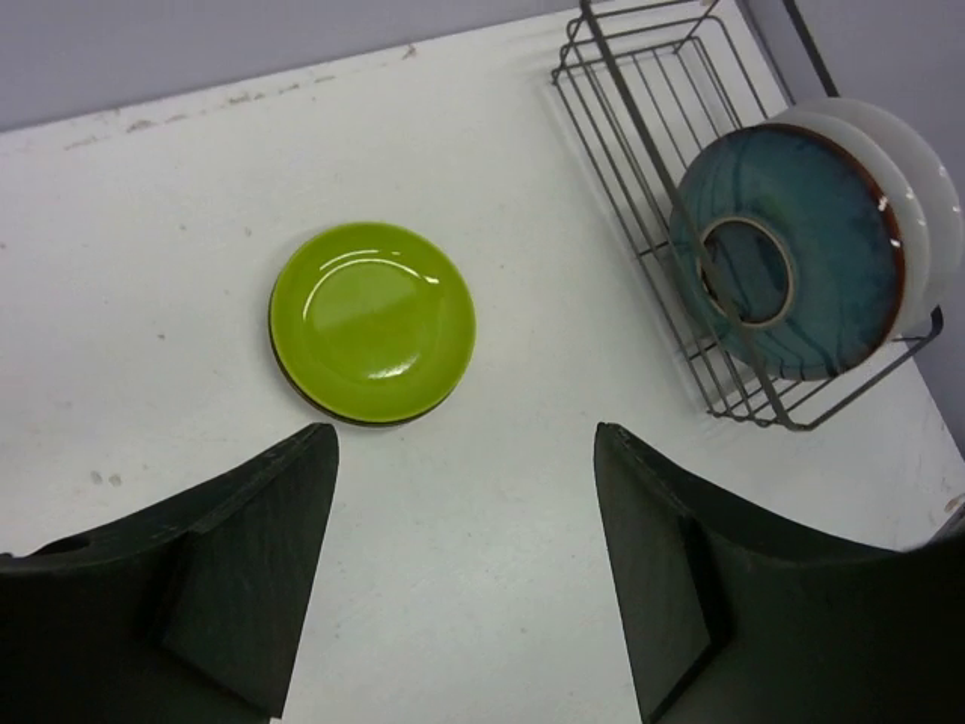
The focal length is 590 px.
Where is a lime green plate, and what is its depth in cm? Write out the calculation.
Position in the image: (370, 317)
Edge pixels: (270, 323), (474, 323)
Size in pixels = 474 - 270 = 204 px
True size ≈ 15.1 cm
Distance = focal length · true size / size in pixels = 590 · 15.1 / 204 = 43.7 cm
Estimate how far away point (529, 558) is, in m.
0.476
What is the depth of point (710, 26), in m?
0.675
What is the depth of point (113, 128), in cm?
41.2
